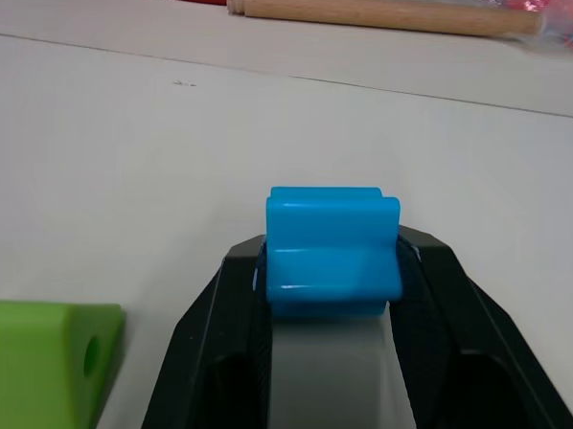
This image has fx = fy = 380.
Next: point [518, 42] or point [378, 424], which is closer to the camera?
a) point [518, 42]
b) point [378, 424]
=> b
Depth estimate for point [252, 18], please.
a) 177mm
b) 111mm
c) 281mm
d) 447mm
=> c
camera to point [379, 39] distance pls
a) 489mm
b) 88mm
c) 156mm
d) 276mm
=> d
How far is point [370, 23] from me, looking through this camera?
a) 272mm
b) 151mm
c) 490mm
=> a
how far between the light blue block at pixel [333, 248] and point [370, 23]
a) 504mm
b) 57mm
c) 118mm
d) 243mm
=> d
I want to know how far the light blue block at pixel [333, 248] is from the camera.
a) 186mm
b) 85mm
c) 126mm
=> b
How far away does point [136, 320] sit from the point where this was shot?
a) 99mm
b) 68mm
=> a
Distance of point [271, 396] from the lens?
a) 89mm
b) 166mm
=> a
